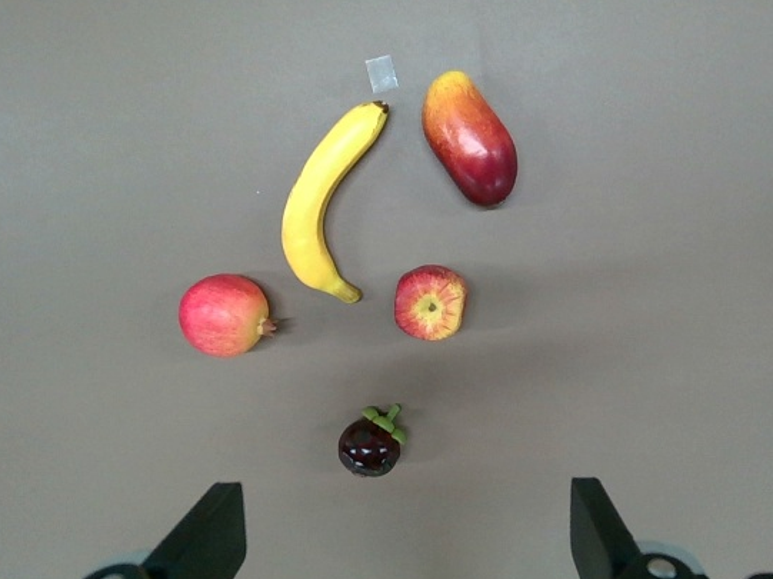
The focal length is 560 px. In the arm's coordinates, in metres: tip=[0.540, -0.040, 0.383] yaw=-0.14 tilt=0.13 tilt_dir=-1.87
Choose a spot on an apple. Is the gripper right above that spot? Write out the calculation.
Apple: pixel (430, 303)
Where the gripper would land: (442, 271)
Error right in the image ~ -0.011 m
Error up in the image ~ -0.026 m
Image right, in the arm's axes = (cos(yaw), sin(yaw)) = (cos(-0.14), sin(-0.14)) = (0.990, -0.140)
Image up, in the arm's axes = (-sin(yaw), cos(yaw)) = (0.140, 0.990)
Move = error right * image right + error up * image up = -0.011 * (0.990, -0.140) + (-0.026) * (0.140, 0.990) = (-0.015, -0.024) m
Target = tip + move = (0.540, -0.040) + (-0.015, -0.024) = (0.525, -0.064) m
Distance to move = sqrt((-0.015)**2 + (-0.024)**2) = 0.028 m
Lined up (within 0.02 m)? 0.028 >= 0.02, so no
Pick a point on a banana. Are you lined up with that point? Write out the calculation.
Banana: pixel (305, 213)
Where the gripper would land: (442, 271)
Error right in the image ~ -0.123 m
Error up in the image ~ 0.053 m
Image right, in the arm's axes = (cos(yaw), sin(yaw)) = (cos(-0.14), sin(-0.14)) = (0.990, -0.140)
Image up, in the arm's axes = (-sin(yaw), cos(yaw)) = (0.140, 0.990)
Move = error right * image right + error up * image up = -0.123 * (0.990, -0.140) + 0.053 * (0.140, 0.990) = (-0.114, 0.070) m
Target = tip + move = (0.540, -0.040) + (-0.114, 0.070) = (0.426, 0.030) m
Distance to move = sqrt((-0.114)**2 + 0.070**2) = 0.134 m
Lined up (within 0.02 m)? 0.134 >= 0.02, so no
